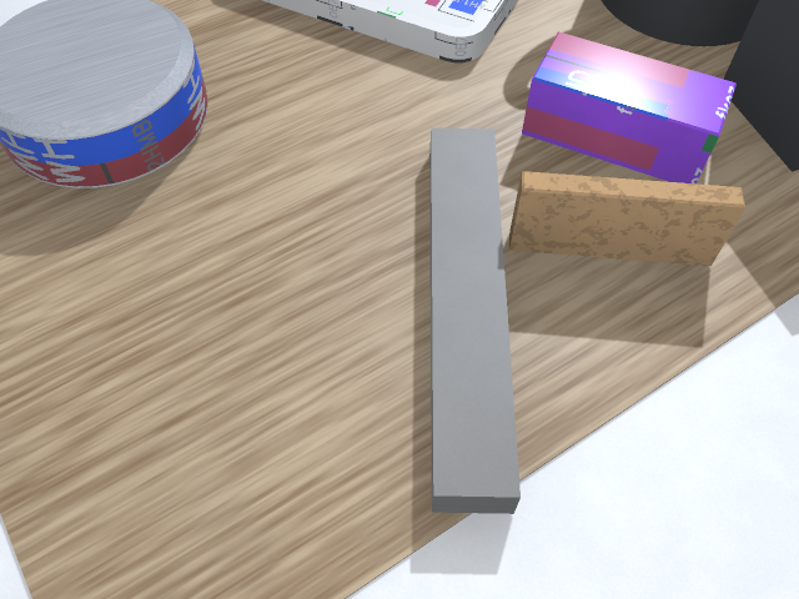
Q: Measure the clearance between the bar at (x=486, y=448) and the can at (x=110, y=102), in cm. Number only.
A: 10
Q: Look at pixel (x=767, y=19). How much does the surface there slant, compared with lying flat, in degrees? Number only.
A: 90
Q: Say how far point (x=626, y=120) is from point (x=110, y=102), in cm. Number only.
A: 19
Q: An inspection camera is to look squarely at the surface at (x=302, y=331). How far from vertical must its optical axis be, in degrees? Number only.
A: 0
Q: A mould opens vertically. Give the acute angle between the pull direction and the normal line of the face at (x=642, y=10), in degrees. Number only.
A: 90
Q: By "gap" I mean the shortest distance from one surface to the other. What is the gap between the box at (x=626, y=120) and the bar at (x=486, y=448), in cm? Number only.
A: 2
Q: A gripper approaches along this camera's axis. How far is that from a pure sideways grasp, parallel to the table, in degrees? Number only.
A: 57
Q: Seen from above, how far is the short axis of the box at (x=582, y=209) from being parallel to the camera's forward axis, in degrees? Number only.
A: 5
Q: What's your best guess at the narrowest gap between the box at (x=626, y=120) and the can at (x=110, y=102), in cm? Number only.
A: 13
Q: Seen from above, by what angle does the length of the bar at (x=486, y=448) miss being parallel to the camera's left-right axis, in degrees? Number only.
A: 89
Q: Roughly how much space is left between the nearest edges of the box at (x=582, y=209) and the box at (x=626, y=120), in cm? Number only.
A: 3
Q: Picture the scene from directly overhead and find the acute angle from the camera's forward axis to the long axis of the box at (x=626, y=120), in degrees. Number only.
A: 65
